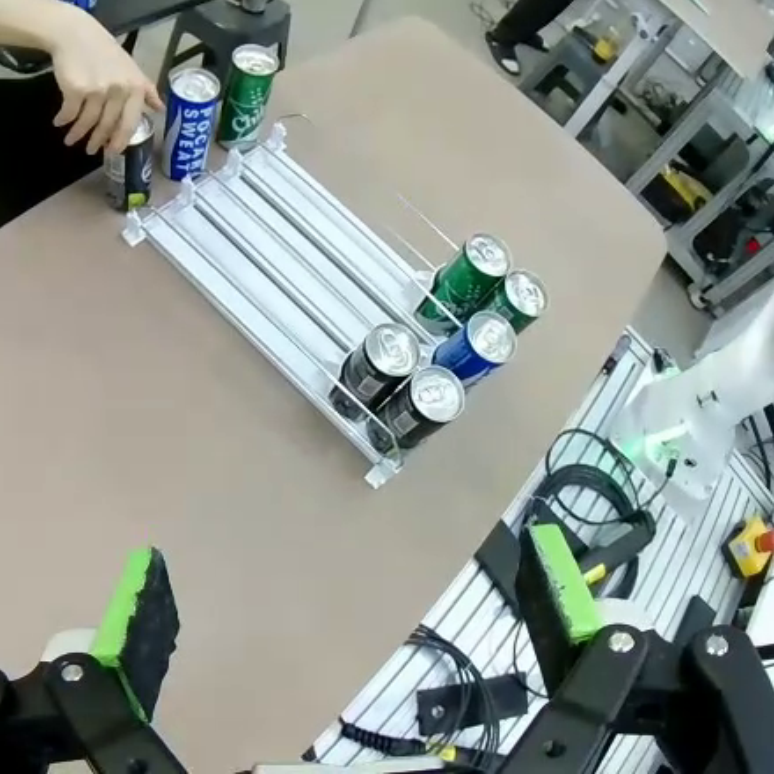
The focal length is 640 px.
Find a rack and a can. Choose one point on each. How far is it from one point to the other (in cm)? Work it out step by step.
Rack: at (261, 238), depth ≈ 70.4 cm
Can: at (387, 356), depth ≈ 54.1 cm
Offset in the image plane ≈ 17.7 cm
Depth offset = 70.4 − 54.1 = 16.3 cm
Total distance = √(offset in the image plane² + depth offset²) = √(17.7² + 16.3²) = 24.1 cm
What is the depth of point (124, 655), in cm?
10.4
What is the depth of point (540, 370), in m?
0.737
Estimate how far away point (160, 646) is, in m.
0.121
